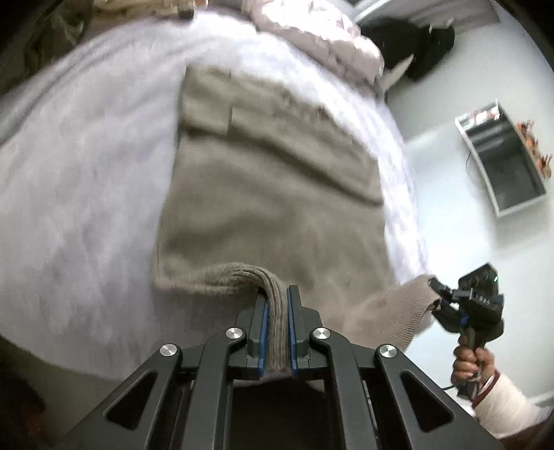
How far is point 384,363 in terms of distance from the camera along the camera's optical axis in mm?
55

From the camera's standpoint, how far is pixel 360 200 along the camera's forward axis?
0.41 m

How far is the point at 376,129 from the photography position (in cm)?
57.6

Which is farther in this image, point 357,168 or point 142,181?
point 357,168

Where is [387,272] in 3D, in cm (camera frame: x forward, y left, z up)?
(39.0, -22.2, -7.5)

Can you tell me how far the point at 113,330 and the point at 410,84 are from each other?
2.35 metres

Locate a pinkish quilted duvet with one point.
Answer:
(322, 38)

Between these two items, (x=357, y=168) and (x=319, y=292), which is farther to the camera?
(x=357, y=168)

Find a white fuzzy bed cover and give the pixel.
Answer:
(80,180)

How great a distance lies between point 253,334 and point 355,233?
1.075 feet

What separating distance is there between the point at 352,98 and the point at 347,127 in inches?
8.40

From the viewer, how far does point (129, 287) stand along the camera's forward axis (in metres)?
0.16

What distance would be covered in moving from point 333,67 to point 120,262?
32.66 inches

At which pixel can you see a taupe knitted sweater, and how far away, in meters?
(263, 194), 0.274 meters

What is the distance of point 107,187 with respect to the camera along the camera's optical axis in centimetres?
17.1

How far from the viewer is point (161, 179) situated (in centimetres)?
20.9

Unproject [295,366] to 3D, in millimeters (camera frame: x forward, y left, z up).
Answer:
(64, -6, -45)

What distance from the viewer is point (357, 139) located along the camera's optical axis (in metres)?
0.50

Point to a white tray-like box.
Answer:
(502, 156)

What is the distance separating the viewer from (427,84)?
1.17m

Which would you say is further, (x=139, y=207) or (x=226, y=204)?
(x=226, y=204)
